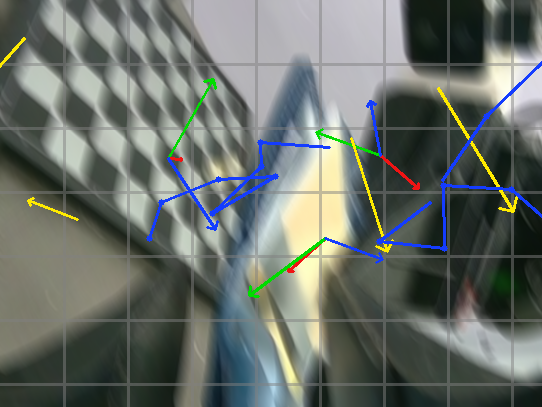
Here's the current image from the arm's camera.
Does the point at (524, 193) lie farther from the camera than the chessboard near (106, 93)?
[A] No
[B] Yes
A
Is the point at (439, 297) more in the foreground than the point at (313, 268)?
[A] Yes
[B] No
B
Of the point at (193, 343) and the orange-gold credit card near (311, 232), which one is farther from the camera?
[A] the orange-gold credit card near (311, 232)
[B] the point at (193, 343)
B
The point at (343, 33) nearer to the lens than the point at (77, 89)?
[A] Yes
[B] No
B
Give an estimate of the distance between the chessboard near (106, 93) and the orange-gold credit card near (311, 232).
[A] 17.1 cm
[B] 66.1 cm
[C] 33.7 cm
C
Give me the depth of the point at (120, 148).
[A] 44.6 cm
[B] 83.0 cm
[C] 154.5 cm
A
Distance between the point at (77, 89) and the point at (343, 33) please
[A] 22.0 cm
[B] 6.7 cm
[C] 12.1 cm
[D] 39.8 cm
D
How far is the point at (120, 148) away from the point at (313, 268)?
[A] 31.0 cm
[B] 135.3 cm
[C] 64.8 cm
A
